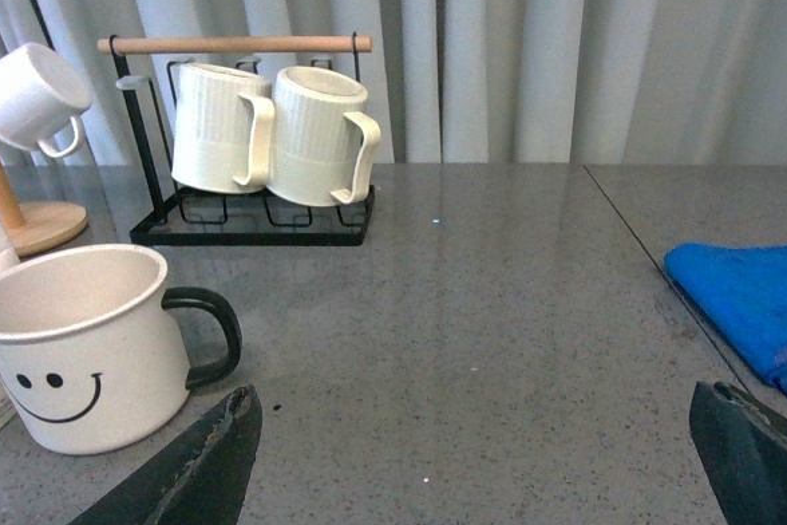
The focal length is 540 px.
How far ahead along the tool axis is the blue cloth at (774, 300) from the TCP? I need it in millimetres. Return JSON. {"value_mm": 248}
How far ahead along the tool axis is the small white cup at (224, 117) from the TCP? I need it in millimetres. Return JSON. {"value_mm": 367}
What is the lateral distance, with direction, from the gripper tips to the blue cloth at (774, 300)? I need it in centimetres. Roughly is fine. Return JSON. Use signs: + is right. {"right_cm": 25}
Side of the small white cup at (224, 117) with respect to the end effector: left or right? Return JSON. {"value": "left"}
